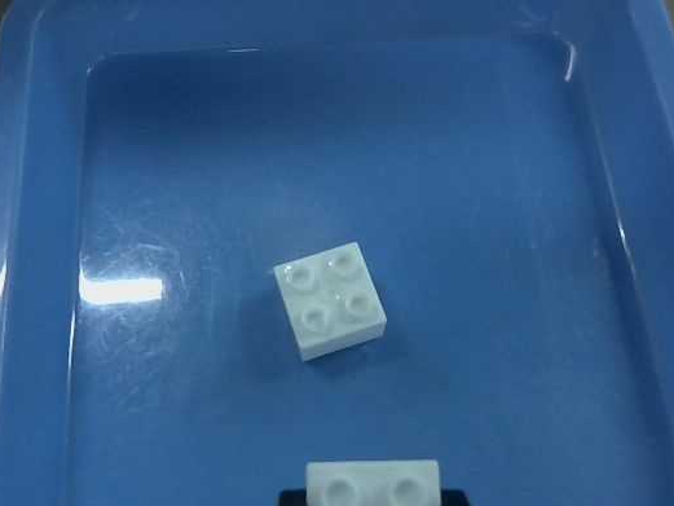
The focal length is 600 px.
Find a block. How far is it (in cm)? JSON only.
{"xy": [329, 291], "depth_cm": 21.4}
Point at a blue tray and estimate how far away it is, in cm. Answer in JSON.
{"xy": [510, 154], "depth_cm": 25.4}
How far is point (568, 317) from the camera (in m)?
0.23
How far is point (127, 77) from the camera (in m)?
0.27
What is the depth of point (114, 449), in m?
0.21
